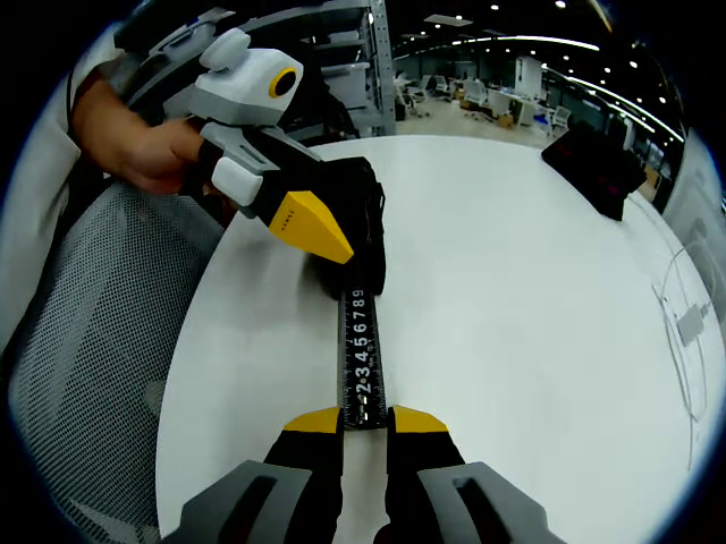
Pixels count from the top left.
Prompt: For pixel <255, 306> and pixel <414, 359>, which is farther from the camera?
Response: pixel <255, 306>

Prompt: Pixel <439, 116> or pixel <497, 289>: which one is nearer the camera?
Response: pixel <497, 289>

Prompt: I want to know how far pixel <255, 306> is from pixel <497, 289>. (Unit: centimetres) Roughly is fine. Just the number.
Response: 20

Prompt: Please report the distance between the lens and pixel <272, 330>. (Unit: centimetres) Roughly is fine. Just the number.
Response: 17

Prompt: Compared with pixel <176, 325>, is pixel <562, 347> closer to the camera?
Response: Yes.

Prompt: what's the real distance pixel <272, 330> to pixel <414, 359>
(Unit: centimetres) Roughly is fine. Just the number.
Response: 10

